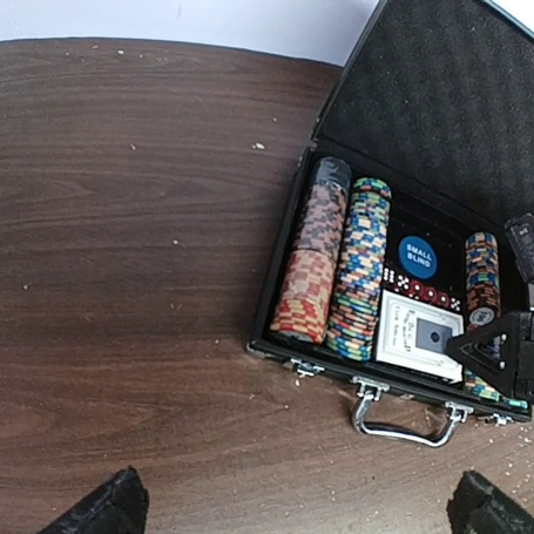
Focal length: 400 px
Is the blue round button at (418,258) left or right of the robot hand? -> Going by the photo, right.
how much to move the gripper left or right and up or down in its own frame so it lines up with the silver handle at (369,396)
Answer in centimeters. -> You'd move 5.6 cm to the right and 11.2 cm down.
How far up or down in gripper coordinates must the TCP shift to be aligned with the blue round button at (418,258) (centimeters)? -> Move the gripper 4.2 cm down.
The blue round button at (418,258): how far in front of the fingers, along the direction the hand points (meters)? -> 0.309 m ahead.
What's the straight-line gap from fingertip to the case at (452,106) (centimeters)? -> Close to 36.7 cm.
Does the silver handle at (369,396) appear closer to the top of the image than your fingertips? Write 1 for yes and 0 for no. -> 1.
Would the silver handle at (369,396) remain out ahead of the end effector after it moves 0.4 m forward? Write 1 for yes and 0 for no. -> 0
